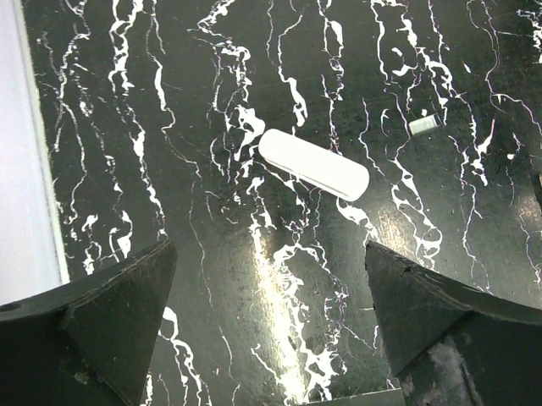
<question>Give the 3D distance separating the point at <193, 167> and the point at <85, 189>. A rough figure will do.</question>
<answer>~0.13 metres</answer>
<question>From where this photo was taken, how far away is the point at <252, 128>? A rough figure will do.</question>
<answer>~0.35 metres</answer>
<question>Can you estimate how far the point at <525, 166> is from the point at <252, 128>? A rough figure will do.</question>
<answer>~0.27 metres</answer>
